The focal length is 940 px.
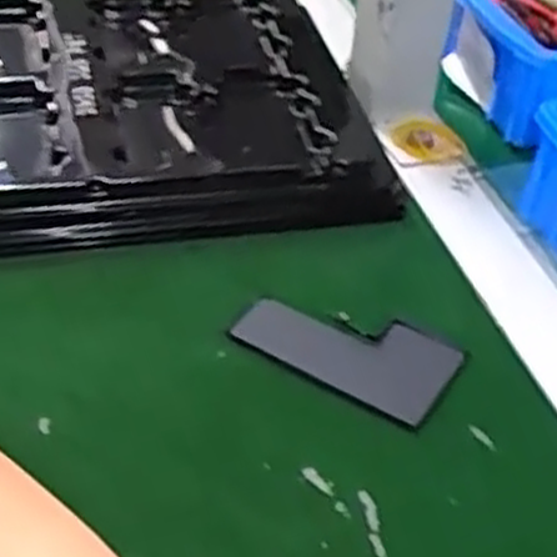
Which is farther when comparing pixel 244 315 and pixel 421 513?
pixel 244 315

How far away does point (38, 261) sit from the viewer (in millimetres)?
452

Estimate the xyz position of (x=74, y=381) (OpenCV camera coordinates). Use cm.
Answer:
(-8.8, 4.4, 39.5)

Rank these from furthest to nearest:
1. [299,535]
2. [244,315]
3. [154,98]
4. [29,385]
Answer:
[154,98]
[244,315]
[29,385]
[299,535]

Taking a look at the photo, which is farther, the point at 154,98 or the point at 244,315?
the point at 154,98

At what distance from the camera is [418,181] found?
530 mm

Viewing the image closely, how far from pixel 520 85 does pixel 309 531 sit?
0.30 metres

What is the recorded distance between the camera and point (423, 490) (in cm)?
37.6

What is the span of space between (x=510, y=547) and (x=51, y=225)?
0.26 meters

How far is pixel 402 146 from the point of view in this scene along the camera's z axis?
545 mm

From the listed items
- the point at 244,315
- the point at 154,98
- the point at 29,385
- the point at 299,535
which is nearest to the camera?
the point at 299,535

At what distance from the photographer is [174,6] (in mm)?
590

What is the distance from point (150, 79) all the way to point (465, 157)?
18.1cm

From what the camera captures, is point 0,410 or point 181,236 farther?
point 181,236

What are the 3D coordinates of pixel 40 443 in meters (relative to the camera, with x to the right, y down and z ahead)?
(-0.099, 0.069, 0.379)

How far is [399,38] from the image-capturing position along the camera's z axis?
1.694 ft

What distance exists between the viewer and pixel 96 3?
0.59m

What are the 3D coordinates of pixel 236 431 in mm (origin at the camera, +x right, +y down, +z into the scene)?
(-17, 63, 382)

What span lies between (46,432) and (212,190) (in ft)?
0.49

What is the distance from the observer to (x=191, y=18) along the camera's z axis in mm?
608

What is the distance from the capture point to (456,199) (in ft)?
1.72

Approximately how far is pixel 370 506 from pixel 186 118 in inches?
9.96

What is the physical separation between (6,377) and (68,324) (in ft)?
0.13
